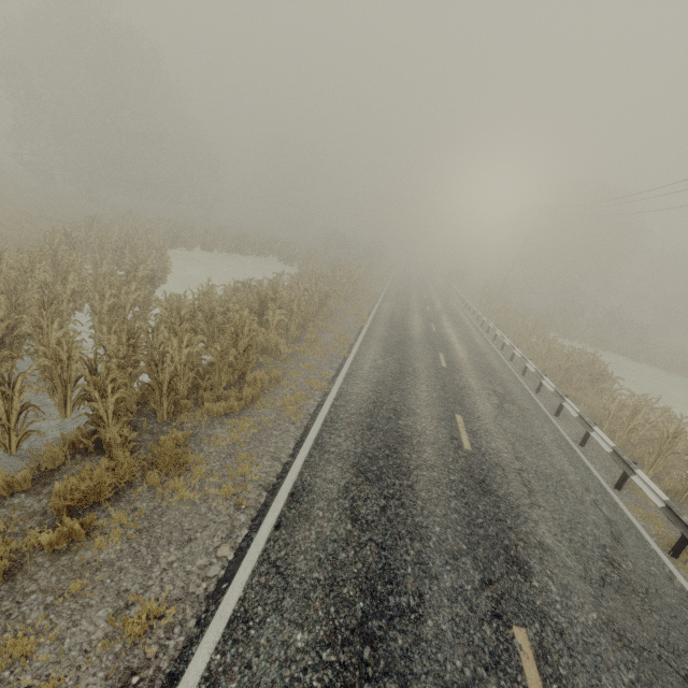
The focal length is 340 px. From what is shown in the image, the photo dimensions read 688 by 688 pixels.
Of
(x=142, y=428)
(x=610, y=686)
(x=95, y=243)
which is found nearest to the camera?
(x=610, y=686)

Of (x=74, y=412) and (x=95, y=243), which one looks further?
(x=95, y=243)

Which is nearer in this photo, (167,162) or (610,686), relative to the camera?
(610,686)

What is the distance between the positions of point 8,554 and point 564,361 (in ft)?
61.1

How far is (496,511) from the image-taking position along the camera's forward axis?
6.53 metres

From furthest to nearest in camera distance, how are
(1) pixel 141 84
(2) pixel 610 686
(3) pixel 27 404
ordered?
(1) pixel 141 84, (3) pixel 27 404, (2) pixel 610 686

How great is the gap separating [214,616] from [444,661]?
268cm

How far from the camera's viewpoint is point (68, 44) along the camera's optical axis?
27.9 m

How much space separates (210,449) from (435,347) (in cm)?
1194

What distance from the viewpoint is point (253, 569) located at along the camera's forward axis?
4.52 metres

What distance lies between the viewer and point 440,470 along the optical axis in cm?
732

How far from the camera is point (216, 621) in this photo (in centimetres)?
387

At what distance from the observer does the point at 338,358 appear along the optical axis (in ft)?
41.5

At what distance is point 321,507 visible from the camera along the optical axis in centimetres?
570

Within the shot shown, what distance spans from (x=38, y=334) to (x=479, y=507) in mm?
9711

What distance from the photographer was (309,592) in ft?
14.3

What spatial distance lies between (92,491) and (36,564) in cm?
96

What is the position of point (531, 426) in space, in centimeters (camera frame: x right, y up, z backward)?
(582, -255, -1068)

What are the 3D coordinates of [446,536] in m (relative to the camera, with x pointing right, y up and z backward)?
(1.69, -3.17, -5.66)

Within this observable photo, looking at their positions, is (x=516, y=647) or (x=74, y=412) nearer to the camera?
(x=516, y=647)

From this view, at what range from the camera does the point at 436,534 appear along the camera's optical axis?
566 centimetres
